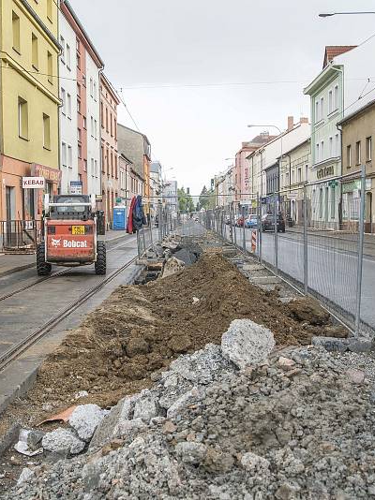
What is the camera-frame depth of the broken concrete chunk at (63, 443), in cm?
421.5
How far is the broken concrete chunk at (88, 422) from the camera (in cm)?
439.8
